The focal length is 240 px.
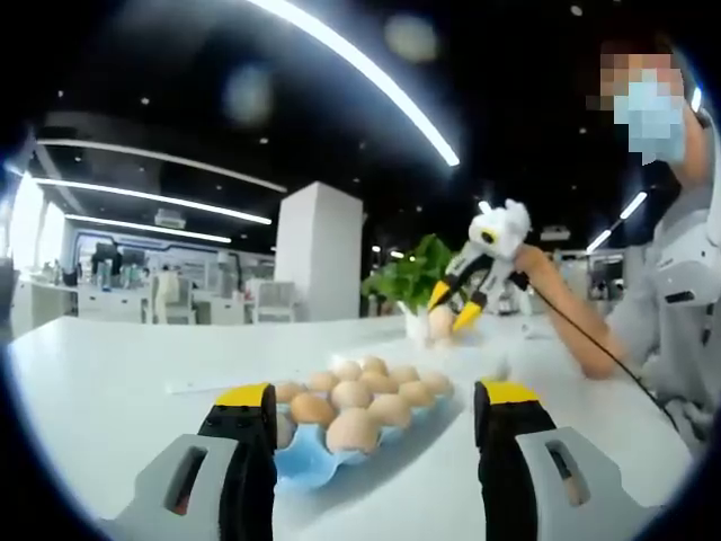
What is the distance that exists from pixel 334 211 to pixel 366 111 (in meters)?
1.775

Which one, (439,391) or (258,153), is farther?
(258,153)

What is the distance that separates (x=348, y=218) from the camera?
13.138 ft

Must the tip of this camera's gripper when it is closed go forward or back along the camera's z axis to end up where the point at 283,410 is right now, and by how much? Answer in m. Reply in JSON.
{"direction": "forward", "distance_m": 0.056}

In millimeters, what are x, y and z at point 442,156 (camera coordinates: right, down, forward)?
(883, -1443, 2617)

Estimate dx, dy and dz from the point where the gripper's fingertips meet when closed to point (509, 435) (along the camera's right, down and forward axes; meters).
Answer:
(0.047, 0.002, -0.070)

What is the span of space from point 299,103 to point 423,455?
2976 mm

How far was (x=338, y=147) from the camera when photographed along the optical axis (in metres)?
2.989

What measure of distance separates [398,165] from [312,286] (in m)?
2.244

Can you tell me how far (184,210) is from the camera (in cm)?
430.6

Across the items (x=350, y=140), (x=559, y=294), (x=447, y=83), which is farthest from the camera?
(x=350, y=140)

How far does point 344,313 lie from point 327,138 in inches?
105.75

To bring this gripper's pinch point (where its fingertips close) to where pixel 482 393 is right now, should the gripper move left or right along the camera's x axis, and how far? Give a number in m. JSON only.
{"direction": "right", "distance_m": 0.053}

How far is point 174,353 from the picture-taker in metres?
0.363

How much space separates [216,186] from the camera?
3.530 metres

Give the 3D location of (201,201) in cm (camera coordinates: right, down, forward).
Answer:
(-351.3, -149.8, 391.8)

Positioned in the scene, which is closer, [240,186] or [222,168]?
[222,168]

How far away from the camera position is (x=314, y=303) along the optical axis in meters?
3.457

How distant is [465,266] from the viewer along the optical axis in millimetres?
352

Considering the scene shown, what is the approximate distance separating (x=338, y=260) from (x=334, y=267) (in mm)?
142

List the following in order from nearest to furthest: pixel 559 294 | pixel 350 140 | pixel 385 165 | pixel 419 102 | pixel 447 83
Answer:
pixel 559 294 < pixel 447 83 < pixel 419 102 < pixel 350 140 < pixel 385 165

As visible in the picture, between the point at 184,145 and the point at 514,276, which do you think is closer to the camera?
the point at 514,276

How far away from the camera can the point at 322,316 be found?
139.92 inches

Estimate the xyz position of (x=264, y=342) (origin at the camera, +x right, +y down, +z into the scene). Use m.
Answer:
(-0.303, 0.195, 0.619)

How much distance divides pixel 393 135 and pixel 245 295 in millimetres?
2710

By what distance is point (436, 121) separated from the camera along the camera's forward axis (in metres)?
2.393

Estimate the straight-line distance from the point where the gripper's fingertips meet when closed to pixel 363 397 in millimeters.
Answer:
119
